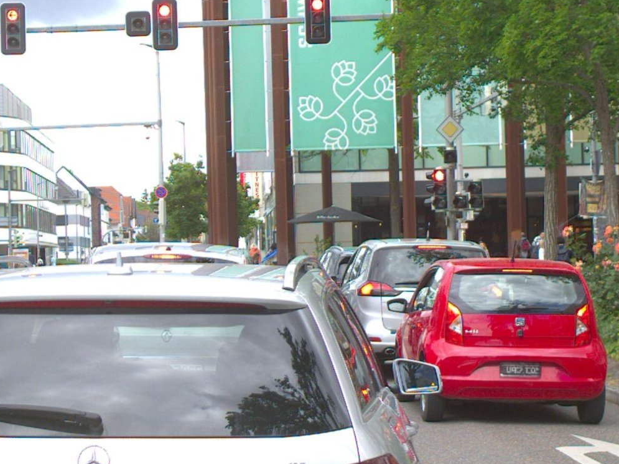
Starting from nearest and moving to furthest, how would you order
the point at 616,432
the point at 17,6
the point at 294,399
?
1. the point at 294,399
2. the point at 616,432
3. the point at 17,6

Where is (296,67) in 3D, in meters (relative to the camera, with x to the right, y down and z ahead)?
(-0.46, -5.58, 73.08)

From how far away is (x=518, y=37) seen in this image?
31.8m

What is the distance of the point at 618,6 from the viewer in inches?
1167

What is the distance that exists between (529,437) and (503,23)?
1514 cm

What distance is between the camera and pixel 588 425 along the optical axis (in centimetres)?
1910

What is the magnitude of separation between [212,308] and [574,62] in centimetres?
2406

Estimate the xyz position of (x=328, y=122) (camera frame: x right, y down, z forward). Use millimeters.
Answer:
(649, -3733, 73277)

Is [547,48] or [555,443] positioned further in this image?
[547,48]

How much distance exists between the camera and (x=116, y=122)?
73.3 meters

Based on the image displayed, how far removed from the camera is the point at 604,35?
29366 mm

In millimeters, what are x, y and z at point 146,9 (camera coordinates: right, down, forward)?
(-3258, -4417, 42645)

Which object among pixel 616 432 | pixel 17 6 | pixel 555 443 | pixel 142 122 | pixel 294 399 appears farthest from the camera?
pixel 142 122

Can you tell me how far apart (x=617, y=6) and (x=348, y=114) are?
43.7 metres

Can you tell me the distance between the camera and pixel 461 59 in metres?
34.9

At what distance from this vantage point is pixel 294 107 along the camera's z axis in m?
73.0

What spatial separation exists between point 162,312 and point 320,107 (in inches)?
2656

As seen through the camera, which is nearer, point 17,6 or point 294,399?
point 294,399

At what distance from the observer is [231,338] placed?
581 cm

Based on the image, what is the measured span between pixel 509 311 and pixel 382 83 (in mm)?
54915

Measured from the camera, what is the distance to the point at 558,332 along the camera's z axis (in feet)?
61.4

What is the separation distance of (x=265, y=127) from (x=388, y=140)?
422 cm

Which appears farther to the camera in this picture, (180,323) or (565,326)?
(565,326)
